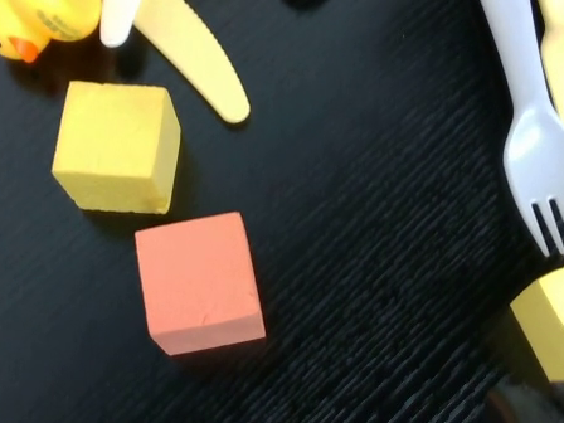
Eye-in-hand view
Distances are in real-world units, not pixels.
How distant is the spot at column 520, row 96 from the spot at column 380, row 66? Answer in a sentence. -> That's roughly 0.053 meters.
Find the distance between the spot at column 169, row 292 and the camera. Tell me briefly. -> Roughly 0.235 meters from the viewpoint.
Judge whether the spot at column 501, row 86 lies more than 0.7 meters away from the camera. -> no
how far away is the spot at column 336, row 120 from the camera in this shot
Tell me briefly. -> 0.296 meters.
camera to the spot at column 380, row 66 distance pls
Tell me briefly. -> 0.305 meters or so.
